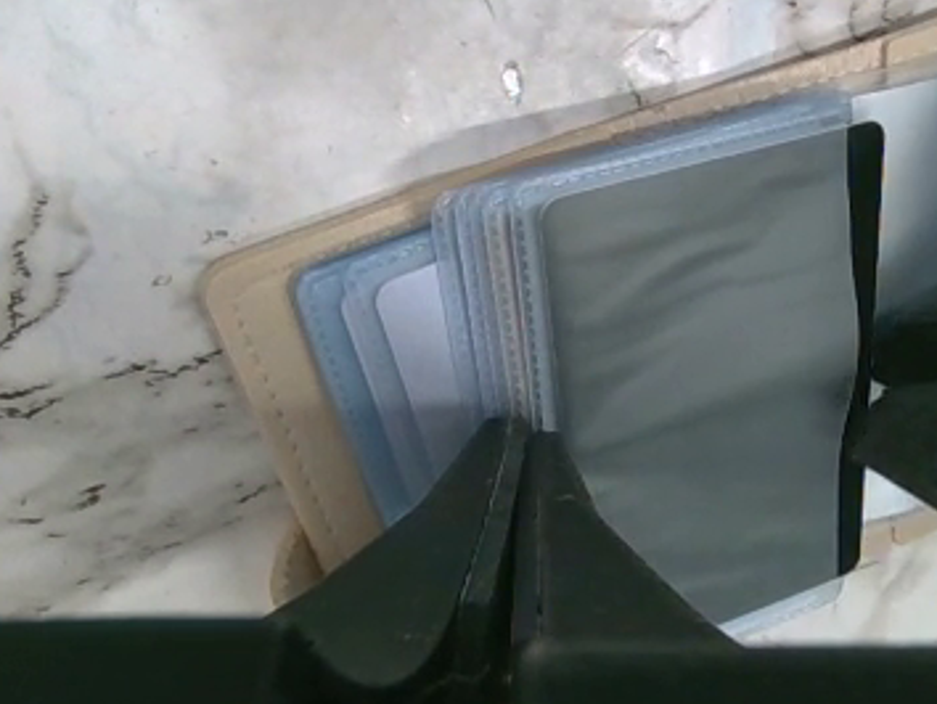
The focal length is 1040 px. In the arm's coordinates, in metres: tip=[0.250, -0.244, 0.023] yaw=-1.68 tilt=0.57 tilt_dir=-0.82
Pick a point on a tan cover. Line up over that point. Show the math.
Tan cover: at (244, 287)
Where the gripper would land: (488, 417)
Error right in the picture: about -0.033 m
Error up in the picture: about 0.028 m
Picture right, in the arm's axes = (cos(yaw), sin(yaw)) = (cos(-1.68), sin(-1.68)) = (-0.109, -0.994)
Picture up, in the arm's axes = (-sin(yaw), cos(yaw)) = (0.994, -0.109)
Move = error right * picture right + error up * picture up = -0.033 * (-0.109, -0.994) + 0.028 * (0.994, -0.109) = (0.031, 0.030) m
New position = tip + move = (0.250, -0.244) + (0.031, 0.030) = (0.281, -0.214) m
Distance to move = sqrt(0.031^2 + 0.030^2) = 0.043 m
Lined up before the move (within 0.02 m)? 0.043 >= 0.02, so no
